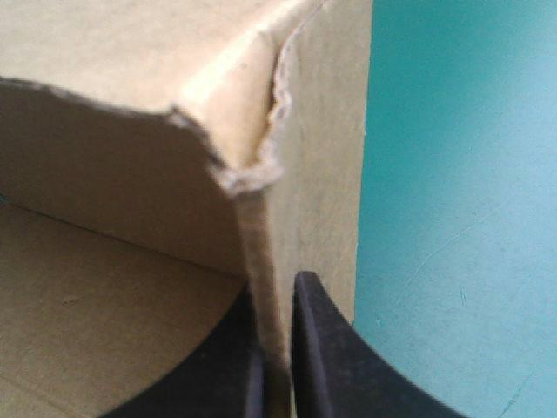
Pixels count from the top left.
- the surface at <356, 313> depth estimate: 23.3 cm
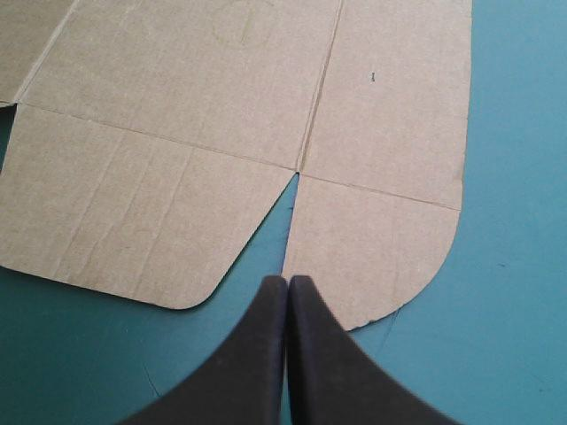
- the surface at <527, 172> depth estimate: 28.1 cm
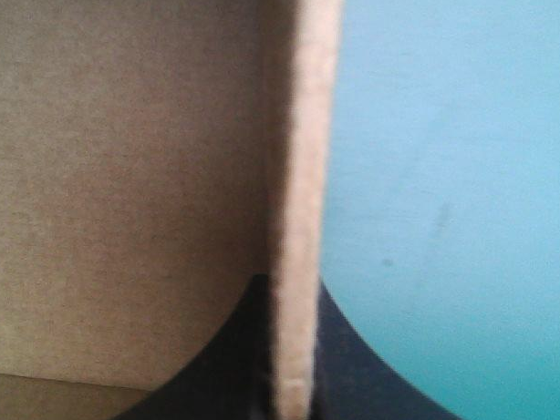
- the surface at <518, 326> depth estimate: 25.6 cm
